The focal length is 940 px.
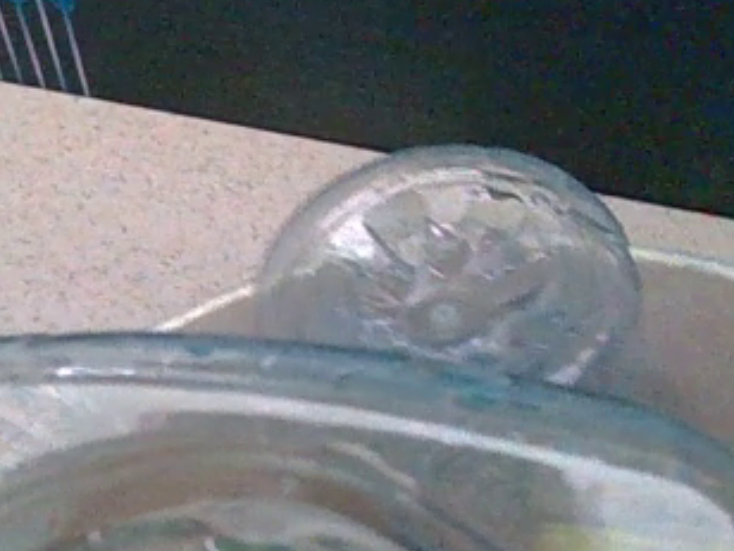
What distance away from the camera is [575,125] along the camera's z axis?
565 mm

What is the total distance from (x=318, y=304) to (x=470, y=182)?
3.4cm

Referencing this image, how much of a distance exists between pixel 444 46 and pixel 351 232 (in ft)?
1.30

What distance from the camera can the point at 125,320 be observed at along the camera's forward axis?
54.2 cm

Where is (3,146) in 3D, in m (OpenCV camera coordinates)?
(-0.254, -0.090, 0.622)

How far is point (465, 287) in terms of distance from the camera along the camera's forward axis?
158mm

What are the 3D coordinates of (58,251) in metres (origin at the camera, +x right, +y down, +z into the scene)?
(-0.195, -0.015, 0.571)

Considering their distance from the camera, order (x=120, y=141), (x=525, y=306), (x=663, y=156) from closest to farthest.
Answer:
1. (x=525, y=306)
2. (x=663, y=156)
3. (x=120, y=141)

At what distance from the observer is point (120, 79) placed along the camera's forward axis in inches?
24.78

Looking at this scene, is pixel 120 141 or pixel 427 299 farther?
pixel 120 141

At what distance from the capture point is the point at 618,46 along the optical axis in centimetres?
51.5

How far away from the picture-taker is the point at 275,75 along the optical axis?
59.2 cm

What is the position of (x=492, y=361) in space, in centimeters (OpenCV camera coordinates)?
(1.9, 1.3, 15.3)

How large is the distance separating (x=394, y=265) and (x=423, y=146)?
0.45 m

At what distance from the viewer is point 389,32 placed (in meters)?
0.54

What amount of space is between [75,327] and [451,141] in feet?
0.85

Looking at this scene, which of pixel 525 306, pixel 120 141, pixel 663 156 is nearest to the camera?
pixel 525 306

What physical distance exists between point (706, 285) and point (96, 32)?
1.631 feet

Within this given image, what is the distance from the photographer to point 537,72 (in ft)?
1.78

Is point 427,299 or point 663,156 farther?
point 663,156

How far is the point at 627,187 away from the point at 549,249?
1.494 feet

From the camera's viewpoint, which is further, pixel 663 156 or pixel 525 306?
pixel 663 156

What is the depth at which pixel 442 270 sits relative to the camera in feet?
0.53
